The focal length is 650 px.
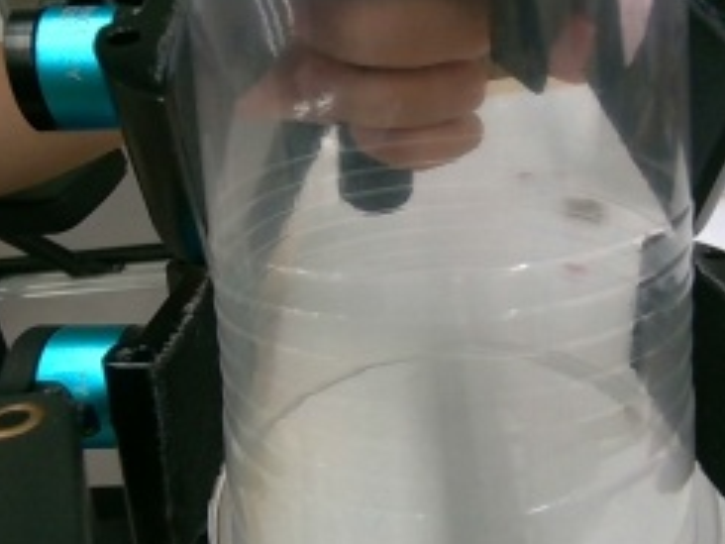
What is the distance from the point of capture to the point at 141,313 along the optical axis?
169.3 cm

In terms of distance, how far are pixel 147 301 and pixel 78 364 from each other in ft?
5.72

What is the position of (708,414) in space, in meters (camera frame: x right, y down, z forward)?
(0.045, 0.018, 0.083)

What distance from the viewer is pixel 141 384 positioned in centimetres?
6.9

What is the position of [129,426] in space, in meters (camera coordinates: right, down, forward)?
(-0.025, 0.016, 0.070)

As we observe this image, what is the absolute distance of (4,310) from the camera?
1794mm

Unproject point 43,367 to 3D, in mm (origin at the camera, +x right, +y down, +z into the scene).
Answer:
(-36, 11, 73)

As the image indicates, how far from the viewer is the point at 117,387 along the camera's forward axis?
7.0cm

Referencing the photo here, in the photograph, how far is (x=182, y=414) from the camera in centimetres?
7.5

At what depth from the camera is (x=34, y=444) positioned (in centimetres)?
5.7

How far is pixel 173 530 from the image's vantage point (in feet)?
0.25

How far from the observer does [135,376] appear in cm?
7.0

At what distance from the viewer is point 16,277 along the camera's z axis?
192.7cm

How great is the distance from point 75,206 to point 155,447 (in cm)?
37.1
